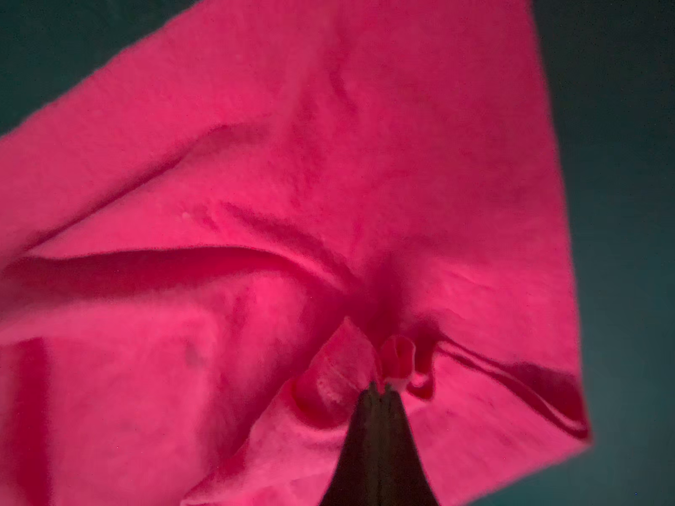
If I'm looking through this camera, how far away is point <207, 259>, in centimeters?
14.2 cm.
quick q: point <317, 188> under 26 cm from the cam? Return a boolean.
True
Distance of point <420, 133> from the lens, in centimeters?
12.5 cm.
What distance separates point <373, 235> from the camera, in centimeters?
13.5 cm.
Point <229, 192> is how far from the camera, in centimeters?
13.3 cm.
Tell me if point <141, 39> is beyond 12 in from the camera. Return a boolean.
False
